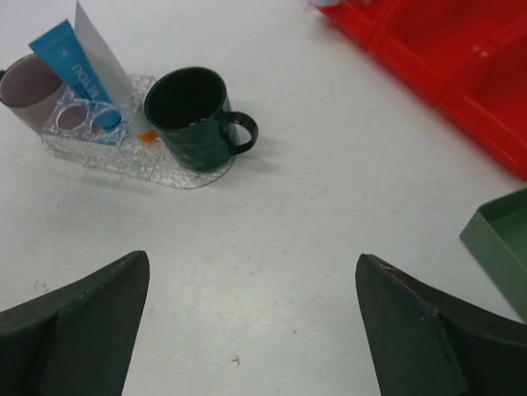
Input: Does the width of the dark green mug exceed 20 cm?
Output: no
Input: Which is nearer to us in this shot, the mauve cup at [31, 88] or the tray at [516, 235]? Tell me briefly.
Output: The tray, it seems.
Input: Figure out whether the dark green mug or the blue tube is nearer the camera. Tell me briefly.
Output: The blue tube is the nearer one.
